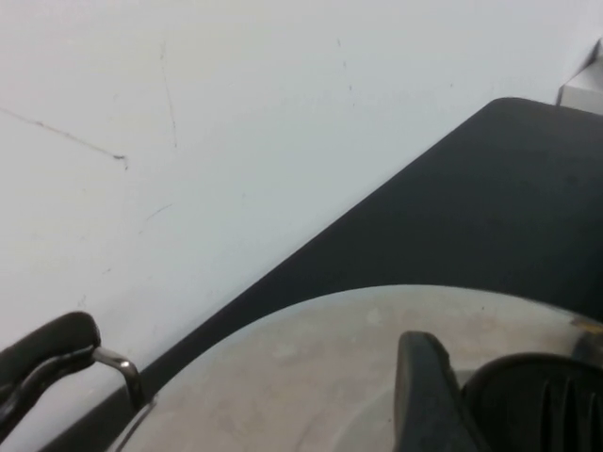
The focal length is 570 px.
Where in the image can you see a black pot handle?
[47, 362]

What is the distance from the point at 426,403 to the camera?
83mm

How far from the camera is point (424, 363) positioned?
0.313ft

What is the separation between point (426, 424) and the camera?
0.256 feet

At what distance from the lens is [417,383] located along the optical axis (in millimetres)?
89
